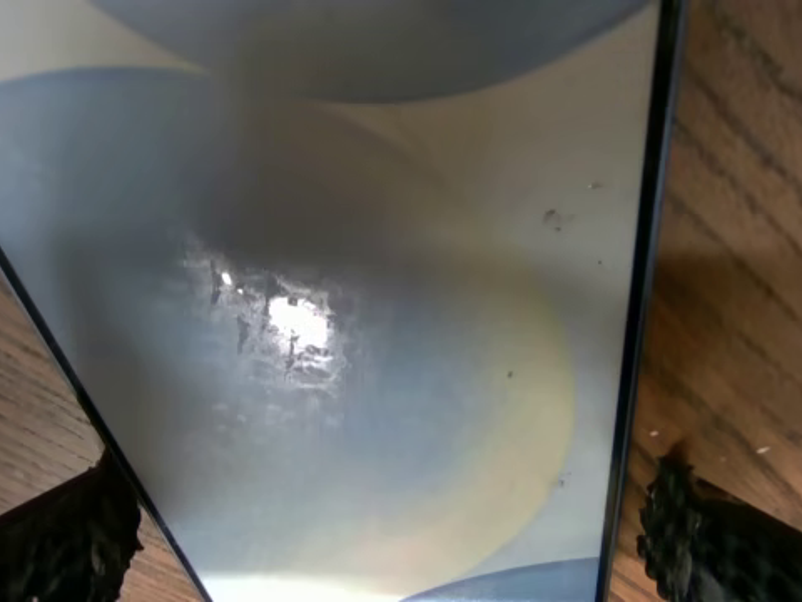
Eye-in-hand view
Looking at the gripper, is the phone at (306,199) off to its left or its right?
Answer:
left
At what distance from the camera does the phone at (306,199) appear (centimeters)? Digits only.
Answer:
6.8
Up or down in the image to point at the phone at (306,199)?
Answer:
up
